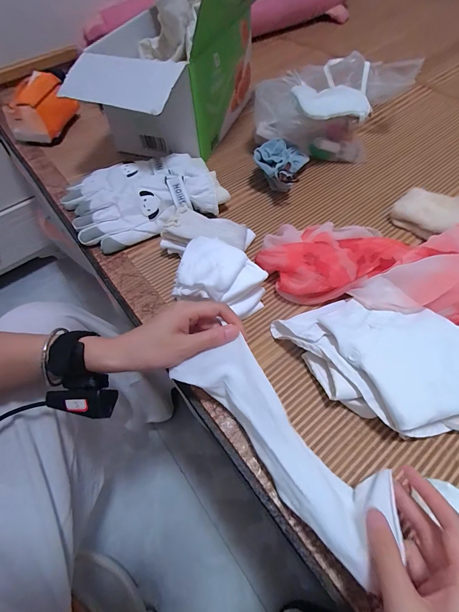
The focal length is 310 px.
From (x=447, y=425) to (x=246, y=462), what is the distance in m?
0.211

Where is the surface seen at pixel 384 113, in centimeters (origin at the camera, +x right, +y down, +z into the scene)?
(34.6, -42.8, 66.8)

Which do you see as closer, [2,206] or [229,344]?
[229,344]

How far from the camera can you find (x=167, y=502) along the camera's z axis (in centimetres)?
70.9

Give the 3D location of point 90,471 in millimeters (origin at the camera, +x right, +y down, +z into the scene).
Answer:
(-237, 282, 533)

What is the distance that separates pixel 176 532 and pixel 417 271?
0.705 m

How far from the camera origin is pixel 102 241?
49.4cm

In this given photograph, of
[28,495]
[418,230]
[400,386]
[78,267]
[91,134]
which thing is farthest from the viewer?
[78,267]

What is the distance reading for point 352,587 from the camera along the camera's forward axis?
0.872ft

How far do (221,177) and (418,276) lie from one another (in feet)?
1.311

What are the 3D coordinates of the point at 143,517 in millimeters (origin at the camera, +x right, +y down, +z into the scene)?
(-192, 471, 700)

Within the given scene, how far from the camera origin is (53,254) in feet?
3.637

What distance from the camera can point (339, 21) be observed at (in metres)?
0.943

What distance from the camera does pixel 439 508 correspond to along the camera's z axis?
236 millimetres

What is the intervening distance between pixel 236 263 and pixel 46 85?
67.8 centimetres

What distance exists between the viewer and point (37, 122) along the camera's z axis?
2.165ft

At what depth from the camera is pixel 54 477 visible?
40.1cm

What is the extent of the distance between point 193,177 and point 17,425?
428 millimetres

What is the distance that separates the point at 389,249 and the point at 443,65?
70.9cm

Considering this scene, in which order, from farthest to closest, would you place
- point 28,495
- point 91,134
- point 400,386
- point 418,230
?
point 91,134 → point 418,230 → point 28,495 → point 400,386

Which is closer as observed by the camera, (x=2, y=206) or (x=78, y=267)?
(x=2, y=206)

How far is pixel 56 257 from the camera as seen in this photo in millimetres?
1132

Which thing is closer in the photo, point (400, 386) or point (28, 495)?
point (400, 386)
